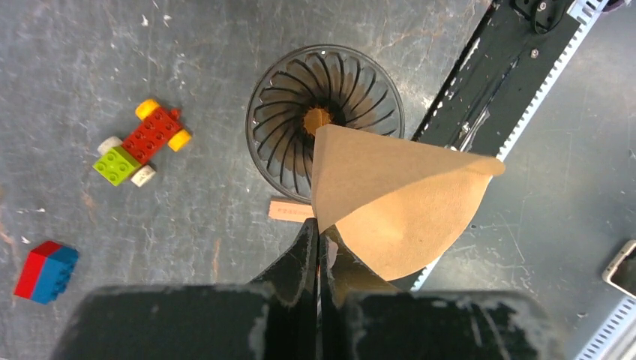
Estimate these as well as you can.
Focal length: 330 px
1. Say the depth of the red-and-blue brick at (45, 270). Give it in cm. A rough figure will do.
About 39 cm.
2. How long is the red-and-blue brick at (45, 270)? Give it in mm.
73 mm or so.
